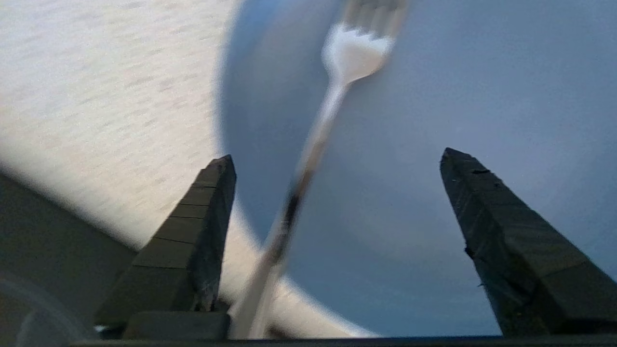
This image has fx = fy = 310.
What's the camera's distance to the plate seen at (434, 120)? 150 millimeters.
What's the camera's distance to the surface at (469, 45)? 140 millimeters.
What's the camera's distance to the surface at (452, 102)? 147 millimeters.
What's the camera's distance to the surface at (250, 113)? 157 millimeters.
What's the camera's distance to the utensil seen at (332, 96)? 156 millimeters.
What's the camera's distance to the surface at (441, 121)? 149 millimeters.
